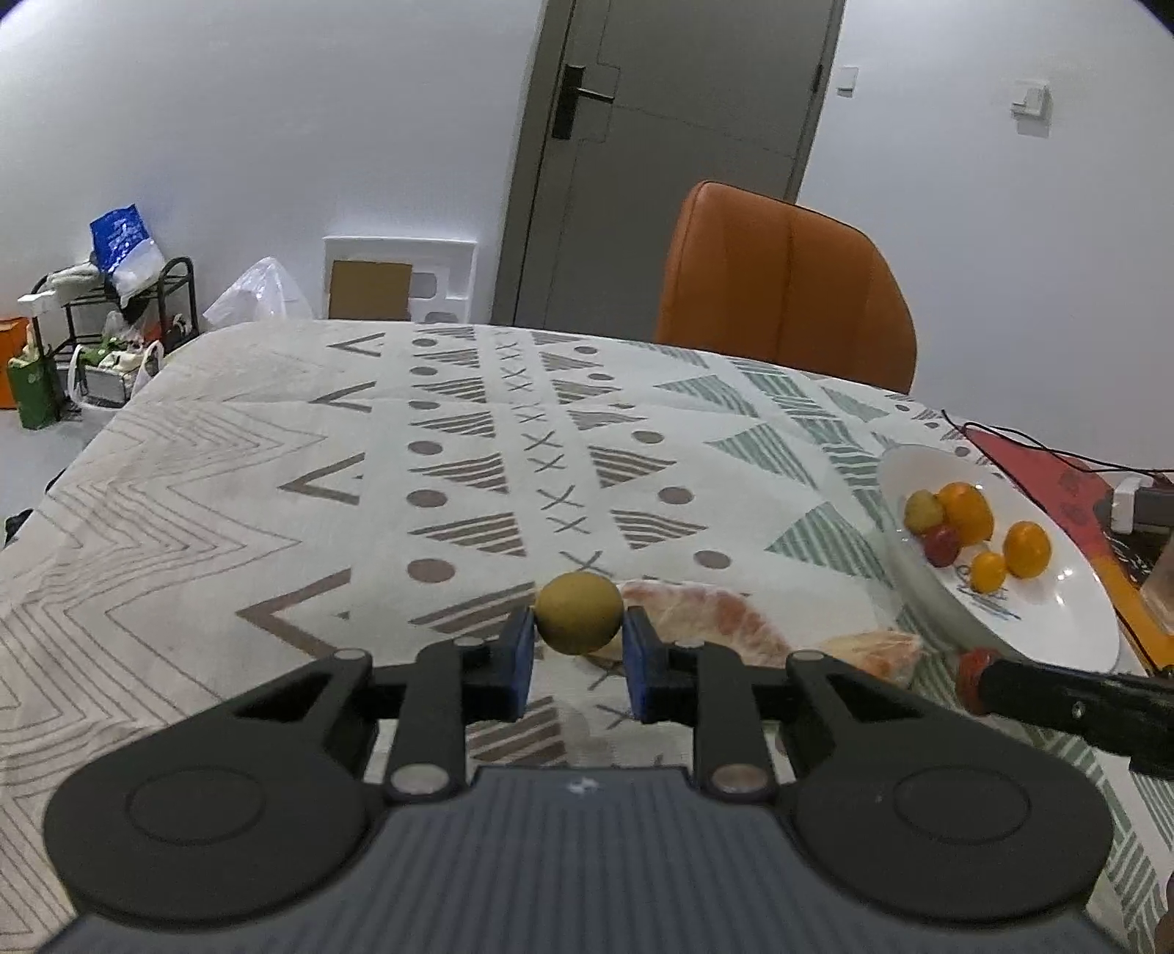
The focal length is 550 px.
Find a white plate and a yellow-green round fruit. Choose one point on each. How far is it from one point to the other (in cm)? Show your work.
White plate: pixel (1033, 614), depth ≈ 25.2 cm
Yellow-green round fruit: pixel (577, 607), depth ≈ 14.2 cm
Gap across the image ≈ 29.4 cm
Depth gap = 25.2 − 14.2 = 11.0 cm
Total distance = √(gap across the image² + depth gap²) = √(29.4² + 11.0²) = 31.4 cm
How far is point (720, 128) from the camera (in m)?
1.327
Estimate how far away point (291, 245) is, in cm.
133.5
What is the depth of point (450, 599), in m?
0.196
